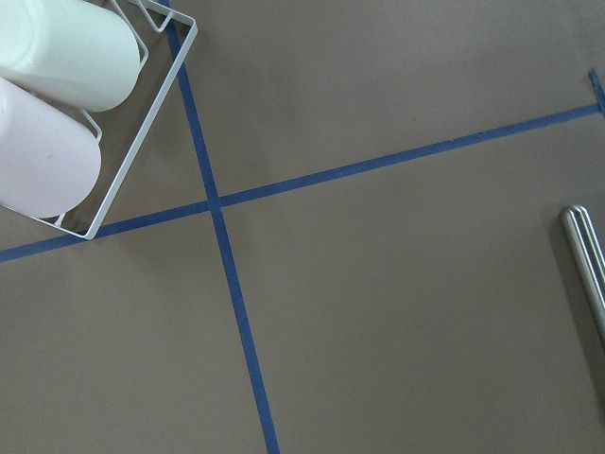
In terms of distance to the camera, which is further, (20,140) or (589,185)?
(589,185)

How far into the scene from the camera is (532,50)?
1.462 feet

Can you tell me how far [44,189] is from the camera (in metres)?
0.277

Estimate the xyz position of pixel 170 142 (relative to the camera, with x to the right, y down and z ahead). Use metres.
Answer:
(-0.122, -0.080, 0.405)

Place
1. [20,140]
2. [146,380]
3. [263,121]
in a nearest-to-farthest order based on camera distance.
[20,140], [146,380], [263,121]

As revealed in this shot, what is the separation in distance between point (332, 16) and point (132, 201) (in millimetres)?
264

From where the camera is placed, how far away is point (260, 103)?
1.368 ft

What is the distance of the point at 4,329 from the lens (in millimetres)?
369

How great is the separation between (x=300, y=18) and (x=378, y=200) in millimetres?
197

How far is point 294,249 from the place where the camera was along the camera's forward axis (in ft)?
1.302

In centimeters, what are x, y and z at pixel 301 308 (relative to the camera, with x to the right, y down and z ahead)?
(-0.2, 7.0, 38.9)

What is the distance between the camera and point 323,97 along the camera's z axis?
422mm

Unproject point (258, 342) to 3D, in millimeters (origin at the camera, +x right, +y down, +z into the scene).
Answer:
(-39, 98, 382)

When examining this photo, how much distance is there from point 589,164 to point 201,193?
376mm

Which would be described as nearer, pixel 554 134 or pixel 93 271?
pixel 93 271

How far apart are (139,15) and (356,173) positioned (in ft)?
0.845

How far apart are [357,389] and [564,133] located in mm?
319

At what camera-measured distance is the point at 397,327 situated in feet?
1.285

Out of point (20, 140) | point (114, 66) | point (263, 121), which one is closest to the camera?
point (20, 140)

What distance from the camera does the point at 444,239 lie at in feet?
1.338

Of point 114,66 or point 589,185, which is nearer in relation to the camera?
point 114,66

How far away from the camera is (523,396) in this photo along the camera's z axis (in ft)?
1.278

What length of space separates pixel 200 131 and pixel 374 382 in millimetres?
275
